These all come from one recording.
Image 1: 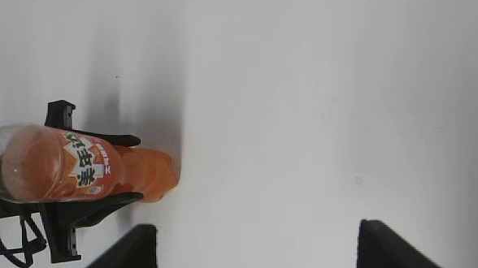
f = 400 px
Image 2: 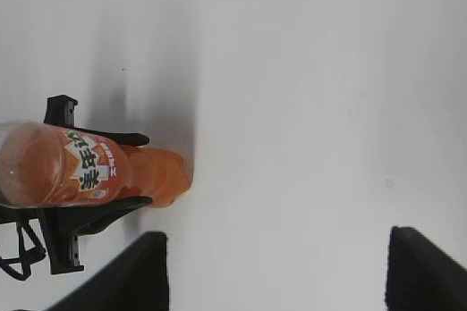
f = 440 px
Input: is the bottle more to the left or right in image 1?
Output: left
